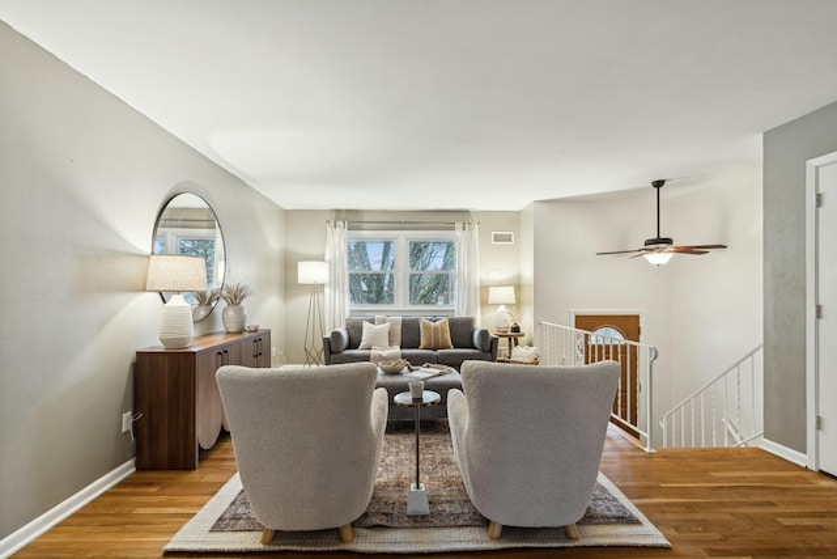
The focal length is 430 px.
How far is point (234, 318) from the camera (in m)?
4.18
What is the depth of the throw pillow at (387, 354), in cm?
473.0
